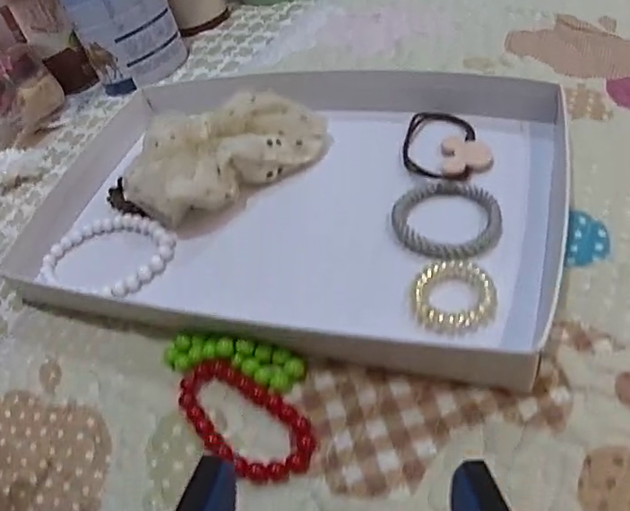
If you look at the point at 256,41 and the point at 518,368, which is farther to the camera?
the point at 256,41

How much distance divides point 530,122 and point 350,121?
0.13 m

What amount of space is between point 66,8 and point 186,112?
0.19m

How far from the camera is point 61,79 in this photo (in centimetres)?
56.7

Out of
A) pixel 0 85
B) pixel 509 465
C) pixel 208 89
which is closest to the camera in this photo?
pixel 509 465

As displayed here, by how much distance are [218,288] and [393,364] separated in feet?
0.38

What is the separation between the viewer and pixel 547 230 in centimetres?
27.8

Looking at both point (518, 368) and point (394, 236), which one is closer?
point (518, 368)

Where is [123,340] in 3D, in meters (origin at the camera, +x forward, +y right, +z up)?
(0.301, -0.111, -0.047)

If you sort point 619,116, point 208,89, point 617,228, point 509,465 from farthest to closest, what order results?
1. point 208,89
2. point 619,116
3. point 617,228
4. point 509,465

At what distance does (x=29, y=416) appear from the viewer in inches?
11.07

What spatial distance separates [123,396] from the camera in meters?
0.27

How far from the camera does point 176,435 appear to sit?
251mm

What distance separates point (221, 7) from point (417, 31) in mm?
246

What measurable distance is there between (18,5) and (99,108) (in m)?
0.17

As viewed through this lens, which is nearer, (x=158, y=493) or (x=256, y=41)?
(x=158, y=493)

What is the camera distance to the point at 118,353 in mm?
295

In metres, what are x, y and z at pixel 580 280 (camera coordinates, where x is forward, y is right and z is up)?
(0.256, 0.134, -0.010)

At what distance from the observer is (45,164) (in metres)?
0.48

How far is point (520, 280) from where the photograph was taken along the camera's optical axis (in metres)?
0.26

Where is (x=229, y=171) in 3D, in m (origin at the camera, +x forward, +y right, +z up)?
(0.333, -0.052, 0.052)

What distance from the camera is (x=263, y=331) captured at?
0.25 m
